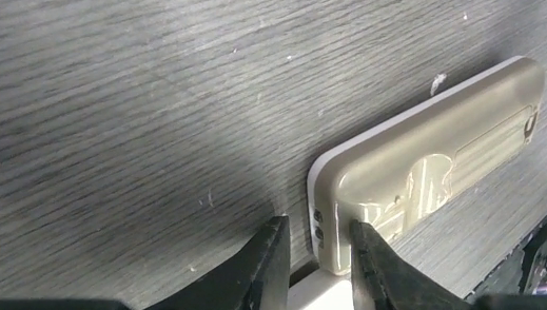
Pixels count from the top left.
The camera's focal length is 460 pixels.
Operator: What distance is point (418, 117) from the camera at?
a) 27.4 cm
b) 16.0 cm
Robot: b)
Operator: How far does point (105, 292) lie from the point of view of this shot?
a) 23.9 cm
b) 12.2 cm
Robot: b)
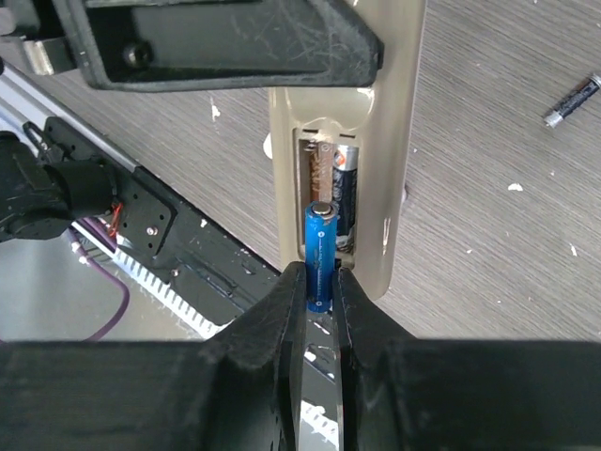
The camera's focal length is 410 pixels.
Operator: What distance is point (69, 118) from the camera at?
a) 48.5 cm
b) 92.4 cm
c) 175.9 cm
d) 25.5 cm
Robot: a)
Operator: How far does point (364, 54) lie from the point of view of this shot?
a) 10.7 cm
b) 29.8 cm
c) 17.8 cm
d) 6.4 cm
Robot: a)
